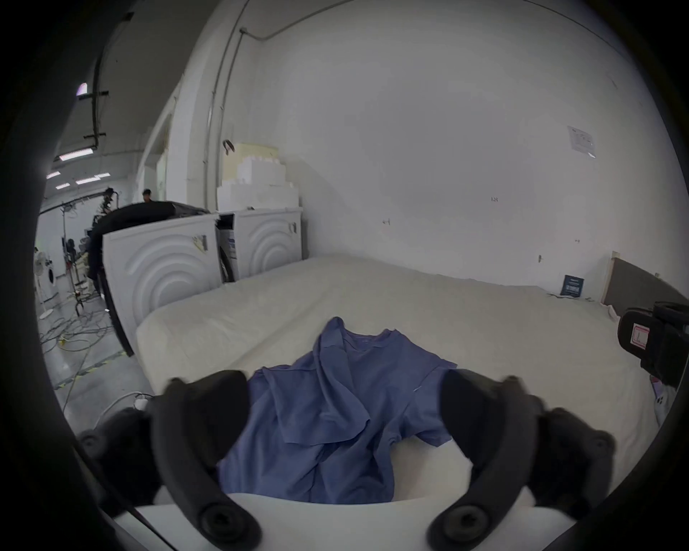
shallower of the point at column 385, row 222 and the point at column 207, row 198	the point at column 385, row 222
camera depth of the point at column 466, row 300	0.7 m
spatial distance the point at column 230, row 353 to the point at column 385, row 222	1.1 m
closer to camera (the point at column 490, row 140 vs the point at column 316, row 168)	the point at column 490, row 140
